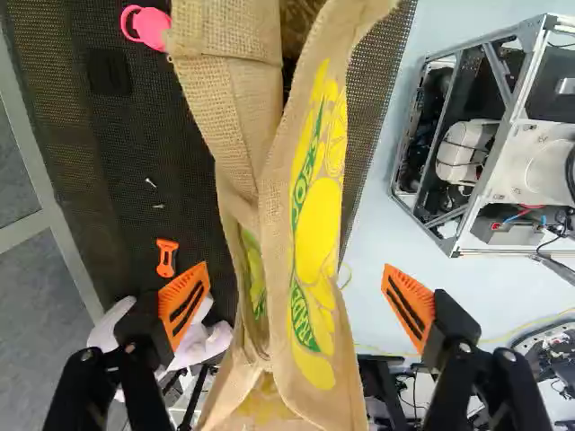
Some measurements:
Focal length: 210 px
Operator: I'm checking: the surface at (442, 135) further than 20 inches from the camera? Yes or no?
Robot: yes
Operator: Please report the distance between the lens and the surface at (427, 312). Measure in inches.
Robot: approx. 4.8 inches
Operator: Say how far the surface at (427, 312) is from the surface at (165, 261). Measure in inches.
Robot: approx. 20.9 inches
